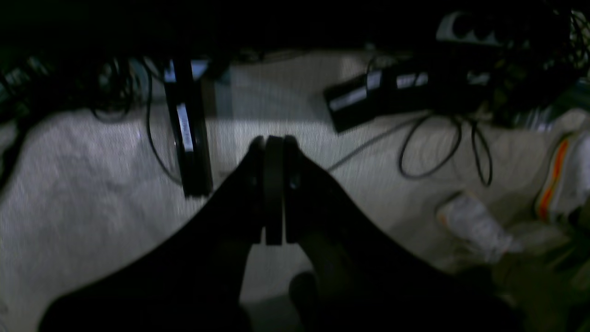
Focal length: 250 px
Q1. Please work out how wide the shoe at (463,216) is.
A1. 101 mm

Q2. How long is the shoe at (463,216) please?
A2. 213 mm

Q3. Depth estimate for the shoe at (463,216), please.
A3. 687 mm

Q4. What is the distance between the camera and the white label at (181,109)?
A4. 491 mm

